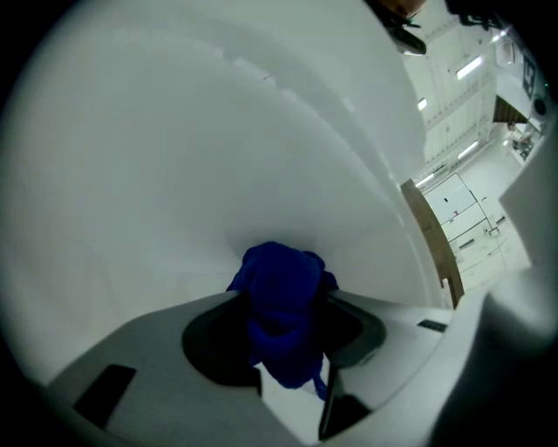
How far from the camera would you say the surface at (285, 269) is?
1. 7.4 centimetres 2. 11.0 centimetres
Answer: 1
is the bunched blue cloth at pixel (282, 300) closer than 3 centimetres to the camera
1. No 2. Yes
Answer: 1
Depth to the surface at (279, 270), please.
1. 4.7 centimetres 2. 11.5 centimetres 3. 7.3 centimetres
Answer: 3
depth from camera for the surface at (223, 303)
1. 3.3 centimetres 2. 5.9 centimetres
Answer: 2
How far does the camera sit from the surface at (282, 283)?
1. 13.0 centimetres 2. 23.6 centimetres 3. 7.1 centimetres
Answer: 3
